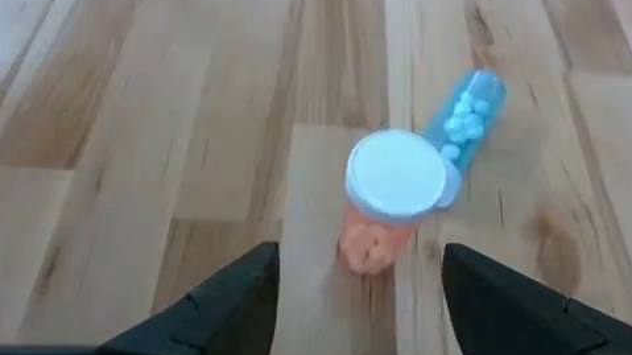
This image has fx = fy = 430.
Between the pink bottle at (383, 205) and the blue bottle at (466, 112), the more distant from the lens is the blue bottle.
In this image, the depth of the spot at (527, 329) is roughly 0.069 metres.
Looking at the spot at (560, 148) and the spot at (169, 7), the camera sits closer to the spot at (560, 148).
